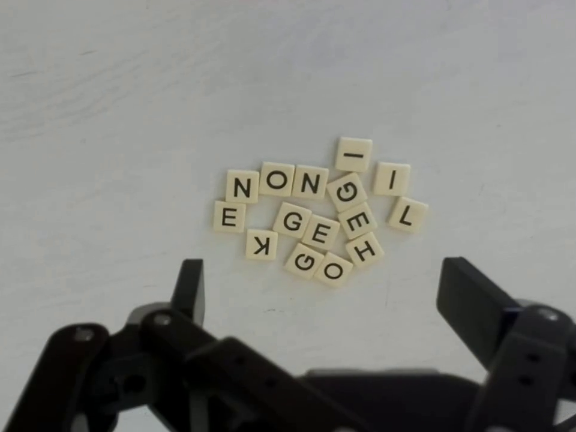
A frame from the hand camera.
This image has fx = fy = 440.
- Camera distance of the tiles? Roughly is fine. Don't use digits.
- Twenty-six centimetres
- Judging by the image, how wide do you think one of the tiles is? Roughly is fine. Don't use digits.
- Two centimetres
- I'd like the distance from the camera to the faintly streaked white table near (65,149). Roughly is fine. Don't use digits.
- Twenty-five centimetres
